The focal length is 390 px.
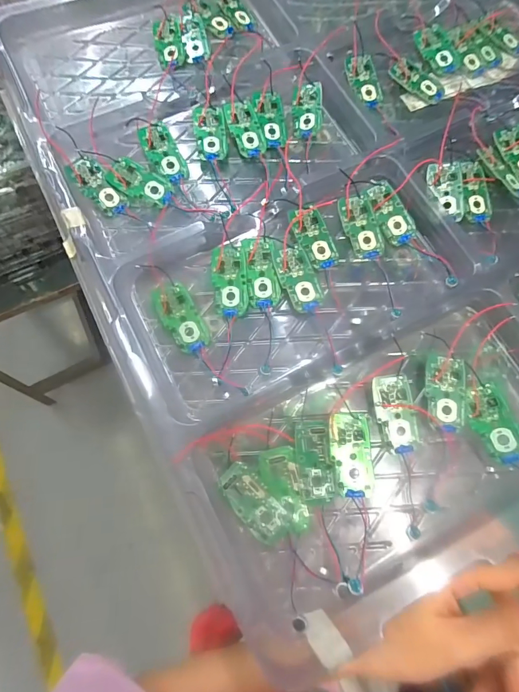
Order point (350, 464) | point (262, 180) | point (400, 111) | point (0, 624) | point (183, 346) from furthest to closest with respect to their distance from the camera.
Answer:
point (0, 624) → point (400, 111) → point (262, 180) → point (183, 346) → point (350, 464)

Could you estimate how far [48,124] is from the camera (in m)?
0.218

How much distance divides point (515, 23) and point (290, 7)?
0.167 meters

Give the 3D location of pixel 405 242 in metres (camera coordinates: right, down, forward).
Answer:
(0.083, -0.059, 0.223)

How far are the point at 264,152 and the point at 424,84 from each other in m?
0.121

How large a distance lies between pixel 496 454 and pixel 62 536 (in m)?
1.112

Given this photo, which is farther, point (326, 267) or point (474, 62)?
point (474, 62)

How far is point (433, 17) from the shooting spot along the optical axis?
0.270m

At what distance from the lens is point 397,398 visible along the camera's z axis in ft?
0.630

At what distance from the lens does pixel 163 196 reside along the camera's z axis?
0.229m

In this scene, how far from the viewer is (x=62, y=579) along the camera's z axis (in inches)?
38.51

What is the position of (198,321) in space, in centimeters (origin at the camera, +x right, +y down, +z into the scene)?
(-3.2, -1.3, 20.8)

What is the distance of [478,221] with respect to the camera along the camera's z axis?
228 mm

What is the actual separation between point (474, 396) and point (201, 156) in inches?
7.94

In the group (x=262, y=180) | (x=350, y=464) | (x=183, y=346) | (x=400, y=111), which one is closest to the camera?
(x=350, y=464)

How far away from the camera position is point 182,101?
0.794 ft

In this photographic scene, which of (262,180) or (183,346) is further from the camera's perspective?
(262,180)

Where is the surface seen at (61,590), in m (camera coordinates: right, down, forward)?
(-0.491, 0.606, 0.967)

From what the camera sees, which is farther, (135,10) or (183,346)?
(135,10)

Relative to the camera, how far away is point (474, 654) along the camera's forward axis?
203mm

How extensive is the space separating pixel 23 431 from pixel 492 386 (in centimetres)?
115.3

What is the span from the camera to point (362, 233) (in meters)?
0.223

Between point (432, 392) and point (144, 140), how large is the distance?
217 mm
